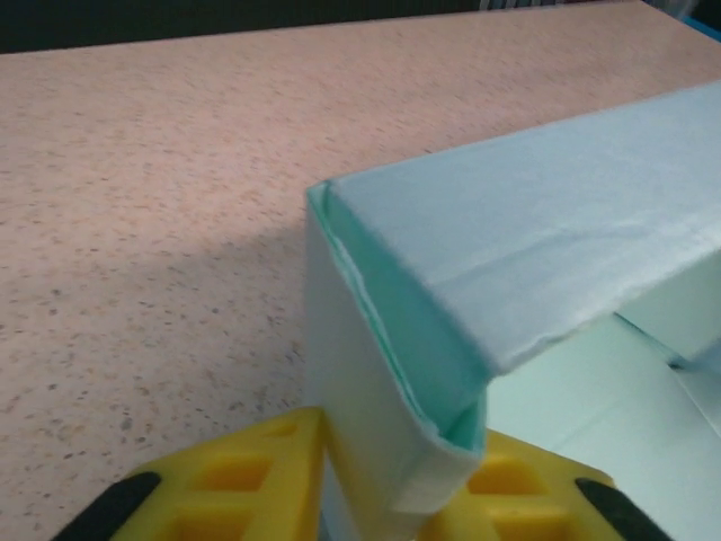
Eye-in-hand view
Seen from the camera, which is farther off, point column 408, row 231 or point column 504, row 386?
Answer:
Point column 504, row 386.
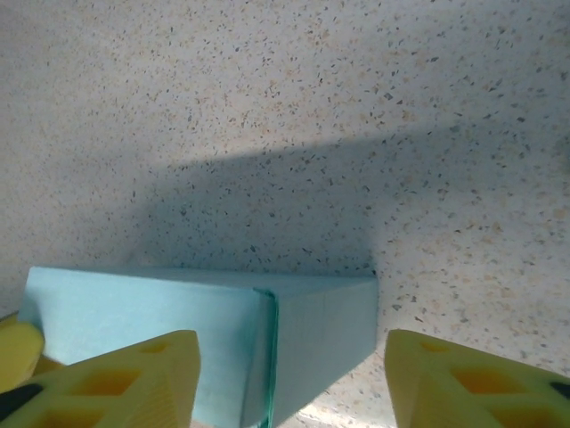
Seen from the camera, which is farther off, point column 493, row 367 or point column 327, row 127?
Answer:
Point column 327, row 127.
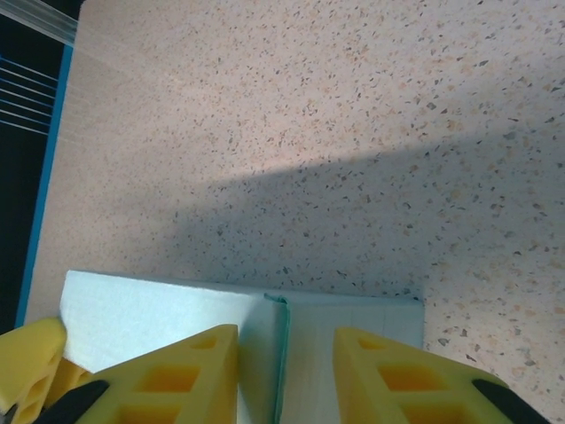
Seen from the camera, which is farther off, point column 29, row 124 or point column 418, row 157?
Answer:
Point column 29, row 124.
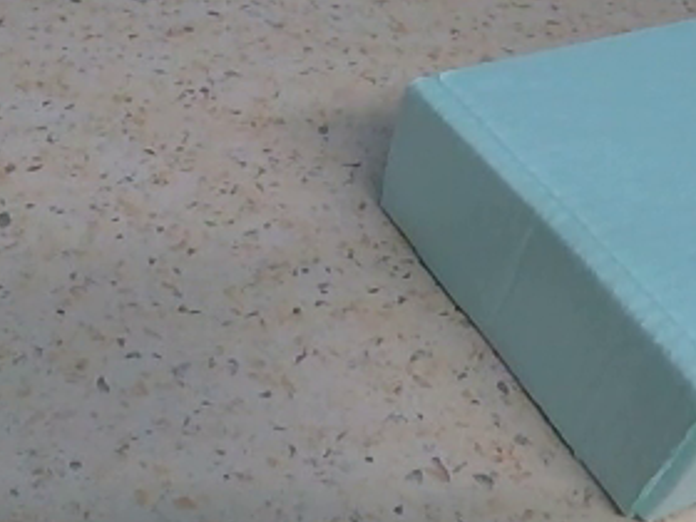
Seen from the camera, which is farther off, point column 339, row 413 or point column 269, row 108?
Answer:
Point column 269, row 108.
